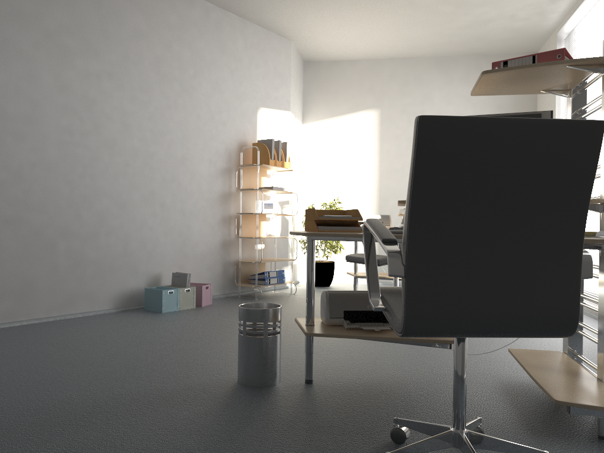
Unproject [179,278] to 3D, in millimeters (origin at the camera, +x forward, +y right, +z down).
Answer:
(4733, -1107, 467)

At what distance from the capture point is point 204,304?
4844 millimetres

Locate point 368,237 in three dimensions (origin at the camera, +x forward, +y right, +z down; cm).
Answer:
(180, 23, 4)

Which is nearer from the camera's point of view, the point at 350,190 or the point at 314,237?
the point at 314,237

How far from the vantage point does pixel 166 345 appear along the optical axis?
10.7ft

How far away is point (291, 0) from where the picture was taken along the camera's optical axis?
5183 millimetres

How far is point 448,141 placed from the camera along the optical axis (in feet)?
4.35

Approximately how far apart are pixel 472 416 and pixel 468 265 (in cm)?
100

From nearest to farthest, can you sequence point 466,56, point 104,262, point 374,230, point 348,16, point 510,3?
1. point 374,230
2. point 104,262
3. point 510,3
4. point 348,16
5. point 466,56

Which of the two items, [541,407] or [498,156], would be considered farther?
[541,407]

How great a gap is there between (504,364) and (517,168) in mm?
1920

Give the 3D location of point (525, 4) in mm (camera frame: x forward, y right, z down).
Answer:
(5192, 2222, -2204)

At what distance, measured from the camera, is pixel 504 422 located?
206 cm

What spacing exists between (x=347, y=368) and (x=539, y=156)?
176cm

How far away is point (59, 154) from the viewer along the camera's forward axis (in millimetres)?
4063

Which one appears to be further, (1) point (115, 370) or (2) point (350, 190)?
(2) point (350, 190)

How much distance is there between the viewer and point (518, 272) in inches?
55.8

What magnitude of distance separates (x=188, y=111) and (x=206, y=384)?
3.26 meters

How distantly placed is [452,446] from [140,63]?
4.14m

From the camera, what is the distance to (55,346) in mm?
3187

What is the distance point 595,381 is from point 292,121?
4.93 m

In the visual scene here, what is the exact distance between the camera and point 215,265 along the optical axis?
5389mm

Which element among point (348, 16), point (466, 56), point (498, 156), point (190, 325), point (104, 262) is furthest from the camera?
point (466, 56)
